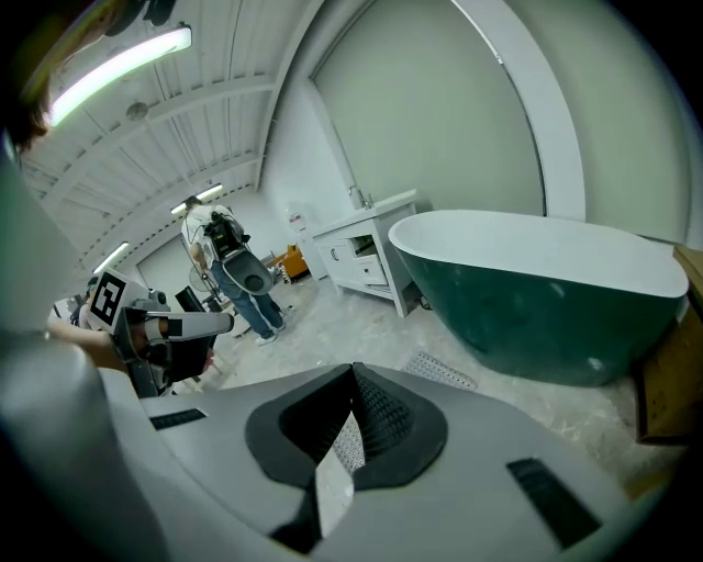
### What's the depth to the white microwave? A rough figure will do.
This image doesn't seem to have a white microwave in it.

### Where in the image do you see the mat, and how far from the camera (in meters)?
x=441, y=371, 0.72 metres

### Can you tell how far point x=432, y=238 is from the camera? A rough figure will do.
about 0.87 metres

